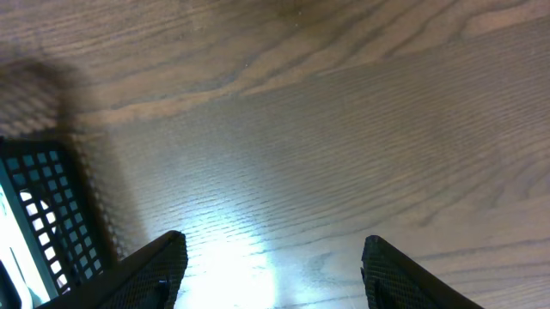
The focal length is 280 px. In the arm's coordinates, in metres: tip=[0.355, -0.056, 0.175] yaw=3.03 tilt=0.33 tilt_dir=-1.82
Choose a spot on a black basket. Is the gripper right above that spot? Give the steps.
Black basket: pixel (43, 188)
Going straight down, the gripper lands at: (264, 169)
Gap right in the image ≈ -0.180 m
Gap up in the image ≈ -0.007 m
Image right, in the arm's axes = (cos(yaw), sin(yaw)) = (cos(3.03), sin(3.03)) = (-0.994, 0.111)
Image up, in the arm's axes = (-sin(yaw), cos(yaw)) = (-0.111, -0.994)
Move = gap right × image right + gap up × image up = -0.180 × (-0.994, 0.111) + (-0.007) × (-0.111, -0.994) = (0.180, -0.013) m
New position = tip + move = (0.355, -0.056) + (0.180, -0.013) = (0.535, -0.069) m
Distance to move = √(0.180² + (-0.013)²) = 0.180 m
Lined up (within 0.02 m)? 0.180 ≥ 0.02, so no
